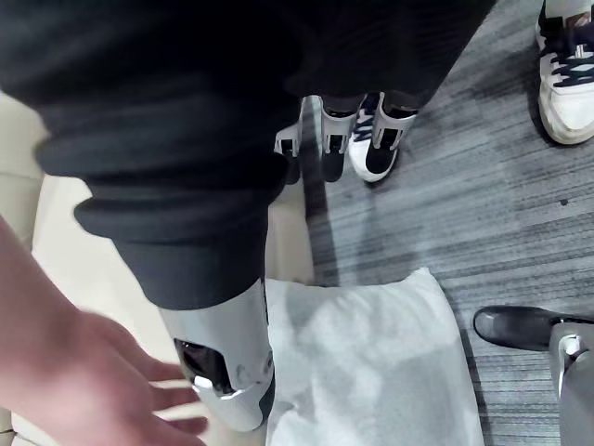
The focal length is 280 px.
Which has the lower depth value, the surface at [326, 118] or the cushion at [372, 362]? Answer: The surface at [326, 118].
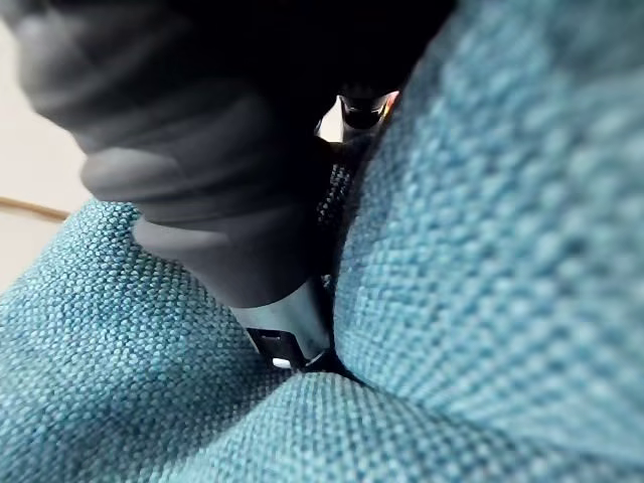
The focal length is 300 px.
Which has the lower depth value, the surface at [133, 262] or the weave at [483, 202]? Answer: The weave at [483, 202].
